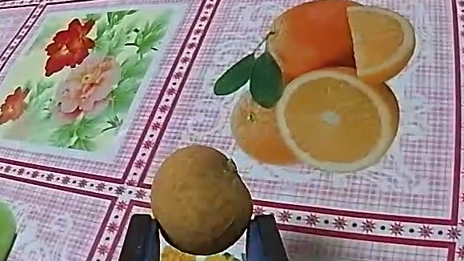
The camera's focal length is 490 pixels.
Which is shorter in length in real life, the orange at 338,124 or the brown round fruit at 201,203? -> The brown round fruit
Give the horizontal direction the orange at 338,124 has to move in to be centred in the image. -> Left
In image coordinates, is the brown round fruit at 201,203 located right or left of the orange at 338,124? -> Left
